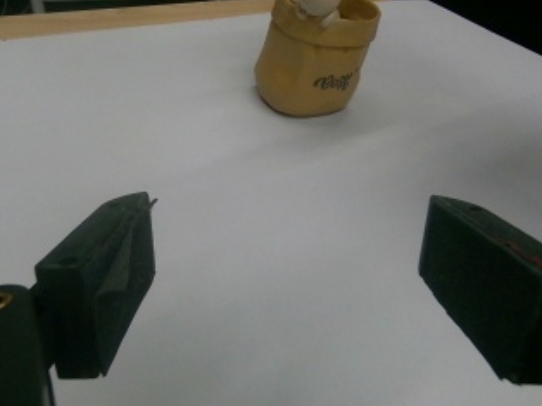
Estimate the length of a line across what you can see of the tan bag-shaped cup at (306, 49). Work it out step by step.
Physical span ≈ 7.6 cm
Endpoints: (266, 37), (362, 66)
Span in pixels = sqrt((362 - 266)^2 + (66 - 37)^2) = 100 px
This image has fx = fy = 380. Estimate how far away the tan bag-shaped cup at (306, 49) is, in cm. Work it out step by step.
Distance = focal length * physical span / span in pixels = 380 * 7.6 / 100 = 28.9 cm
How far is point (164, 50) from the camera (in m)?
0.347
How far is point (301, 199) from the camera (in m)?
0.237
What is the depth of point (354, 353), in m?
0.171
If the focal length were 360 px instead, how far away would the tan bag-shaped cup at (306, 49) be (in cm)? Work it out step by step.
Distance = focal length * physical span / span in pixels = 360 * 7.6 / 100 = 27.4 cm
